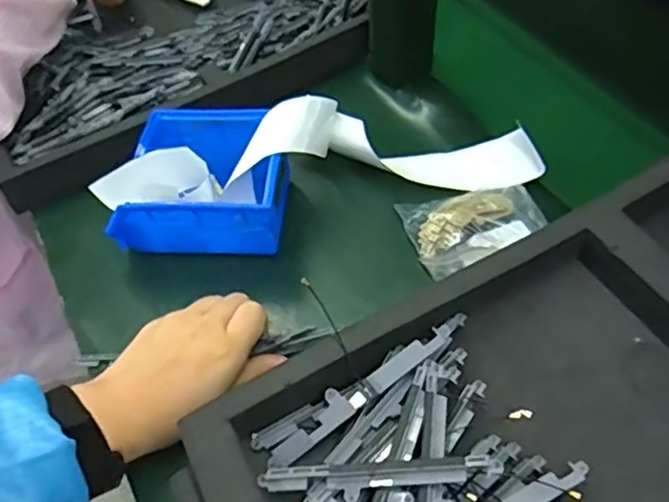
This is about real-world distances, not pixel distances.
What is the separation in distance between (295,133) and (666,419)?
350mm

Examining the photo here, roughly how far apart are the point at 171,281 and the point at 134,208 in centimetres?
8.0

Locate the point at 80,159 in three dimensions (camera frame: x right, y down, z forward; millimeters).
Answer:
(-226, -81, 578)

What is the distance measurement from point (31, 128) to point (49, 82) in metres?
0.063

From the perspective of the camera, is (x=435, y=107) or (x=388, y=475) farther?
(x=435, y=107)

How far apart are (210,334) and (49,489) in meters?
0.130

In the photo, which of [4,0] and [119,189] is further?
[4,0]

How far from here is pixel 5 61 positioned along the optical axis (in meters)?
0.581

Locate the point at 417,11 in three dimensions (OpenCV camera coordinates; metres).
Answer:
(0.074, -0.214, 0.580)

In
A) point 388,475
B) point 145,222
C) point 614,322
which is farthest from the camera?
point 145,222

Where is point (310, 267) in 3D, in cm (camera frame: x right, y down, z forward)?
(-1.9, 1.3, 52.5)

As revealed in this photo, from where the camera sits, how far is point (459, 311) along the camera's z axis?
30.1 centimetres

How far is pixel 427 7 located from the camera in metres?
0.583

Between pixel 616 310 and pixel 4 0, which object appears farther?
pixel 4 0

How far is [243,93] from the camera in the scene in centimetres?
62.4

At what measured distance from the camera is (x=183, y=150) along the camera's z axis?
546 millimetres

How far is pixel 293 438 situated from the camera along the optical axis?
277mm

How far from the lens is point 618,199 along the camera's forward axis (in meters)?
0.312

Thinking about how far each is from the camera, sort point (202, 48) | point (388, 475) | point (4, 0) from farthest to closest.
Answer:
point (202, 48) → point (4, 0) → point (388, 475)

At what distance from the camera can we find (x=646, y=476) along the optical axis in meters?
0.260

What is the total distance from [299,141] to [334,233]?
8.1 centimetres

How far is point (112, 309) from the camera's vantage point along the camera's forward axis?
0.538m

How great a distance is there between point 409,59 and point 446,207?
0.177 m
